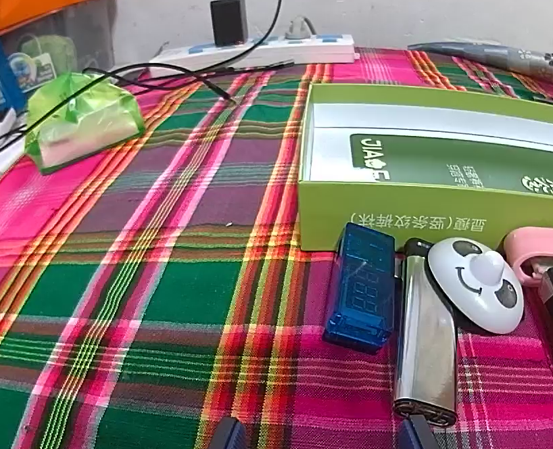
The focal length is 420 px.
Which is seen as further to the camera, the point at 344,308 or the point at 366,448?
the point at 344,308

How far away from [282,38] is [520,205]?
0.441m

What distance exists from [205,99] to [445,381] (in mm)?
351

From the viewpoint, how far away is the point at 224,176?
10.09 inches

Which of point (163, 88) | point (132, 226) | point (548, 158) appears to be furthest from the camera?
point (163, 88)

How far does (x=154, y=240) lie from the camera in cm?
20.8

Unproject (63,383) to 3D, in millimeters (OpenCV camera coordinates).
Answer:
(-86, 57, 141)

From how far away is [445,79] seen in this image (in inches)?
16.82

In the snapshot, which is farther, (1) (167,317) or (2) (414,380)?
(1) (167,317)

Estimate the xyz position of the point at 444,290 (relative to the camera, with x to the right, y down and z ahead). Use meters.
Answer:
(0.062, 0.023, 0.143)

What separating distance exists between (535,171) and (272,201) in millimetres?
177

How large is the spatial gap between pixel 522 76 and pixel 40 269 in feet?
1.910

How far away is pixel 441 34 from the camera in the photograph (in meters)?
0.643

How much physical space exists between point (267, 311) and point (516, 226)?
0.116 m

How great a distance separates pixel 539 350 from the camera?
13.1 centimetres

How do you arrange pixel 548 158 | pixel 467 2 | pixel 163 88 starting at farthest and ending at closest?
pixel 467 2
pixel 163 88
pixel 548 158

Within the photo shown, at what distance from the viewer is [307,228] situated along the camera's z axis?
181 mm

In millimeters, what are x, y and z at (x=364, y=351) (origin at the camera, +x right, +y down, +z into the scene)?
(31, 44, 139)

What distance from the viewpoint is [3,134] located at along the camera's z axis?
0.416 metres

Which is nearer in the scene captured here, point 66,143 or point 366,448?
point 366,448

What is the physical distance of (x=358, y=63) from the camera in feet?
1.577

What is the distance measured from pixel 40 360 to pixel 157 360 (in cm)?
5.8

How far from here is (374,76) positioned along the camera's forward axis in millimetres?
429
